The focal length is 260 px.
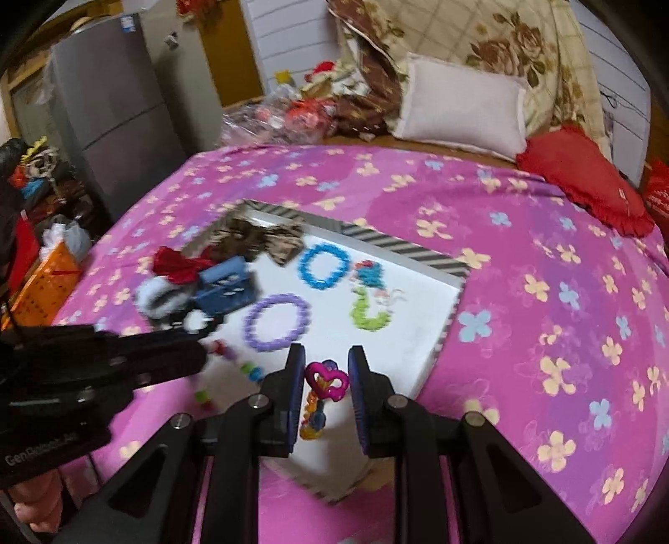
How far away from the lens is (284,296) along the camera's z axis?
26.4 cm

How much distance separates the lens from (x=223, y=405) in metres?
0.198

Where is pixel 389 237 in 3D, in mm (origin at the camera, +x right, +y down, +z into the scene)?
(69, -51, 257)

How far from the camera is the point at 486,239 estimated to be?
27.9cm

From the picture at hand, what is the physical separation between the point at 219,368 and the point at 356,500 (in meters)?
0.169

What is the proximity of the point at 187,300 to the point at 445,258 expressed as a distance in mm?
300

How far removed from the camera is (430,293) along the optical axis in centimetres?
24.0

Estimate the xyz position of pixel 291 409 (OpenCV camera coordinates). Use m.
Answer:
(-0.011, 0.041, 0.078)

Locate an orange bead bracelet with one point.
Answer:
(311, 418)

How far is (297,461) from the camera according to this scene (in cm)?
16.0

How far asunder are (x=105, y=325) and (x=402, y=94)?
0.988m

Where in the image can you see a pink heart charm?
[326, 381]

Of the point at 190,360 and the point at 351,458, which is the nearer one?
the point at 190,360

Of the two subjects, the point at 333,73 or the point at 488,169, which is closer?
the point at 488,169

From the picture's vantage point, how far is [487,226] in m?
0.295

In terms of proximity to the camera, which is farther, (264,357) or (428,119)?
(428,119)

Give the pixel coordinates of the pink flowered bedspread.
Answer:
(543, 293)

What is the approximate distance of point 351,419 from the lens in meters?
0.176

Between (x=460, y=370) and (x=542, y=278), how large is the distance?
0.557ft

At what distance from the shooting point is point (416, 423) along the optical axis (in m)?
0.066
